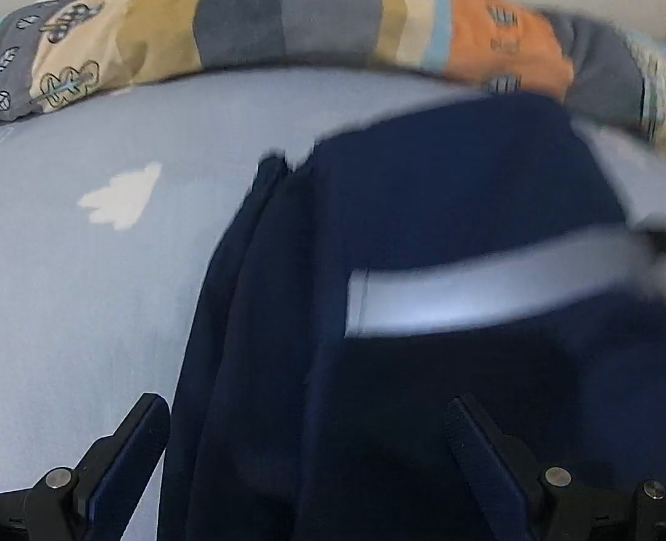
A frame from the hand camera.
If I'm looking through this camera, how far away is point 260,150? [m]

0.31m

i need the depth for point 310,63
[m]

0.44m

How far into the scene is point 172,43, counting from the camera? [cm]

39cm

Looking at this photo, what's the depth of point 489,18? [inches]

15in

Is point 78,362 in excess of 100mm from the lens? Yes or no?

yes

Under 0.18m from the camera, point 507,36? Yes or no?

no

